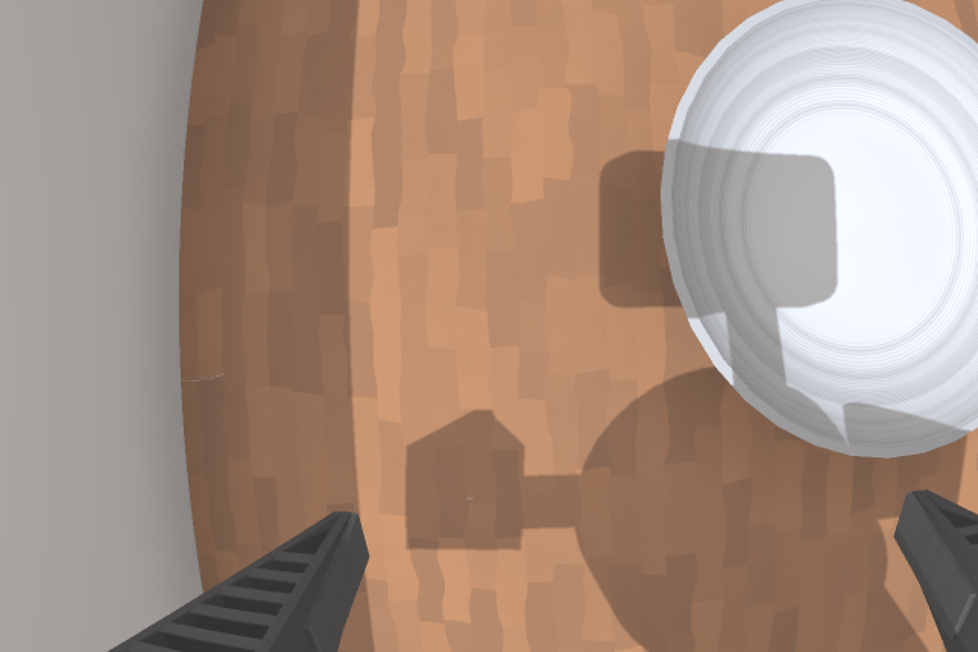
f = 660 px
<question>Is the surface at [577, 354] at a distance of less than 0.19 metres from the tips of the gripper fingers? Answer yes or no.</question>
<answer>yes</answer>
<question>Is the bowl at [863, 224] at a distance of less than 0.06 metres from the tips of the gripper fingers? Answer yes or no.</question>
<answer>no</answer>
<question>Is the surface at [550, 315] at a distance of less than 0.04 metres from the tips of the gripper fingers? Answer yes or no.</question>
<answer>no</answer>
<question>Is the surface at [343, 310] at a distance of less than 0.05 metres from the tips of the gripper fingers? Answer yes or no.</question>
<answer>no</answer>
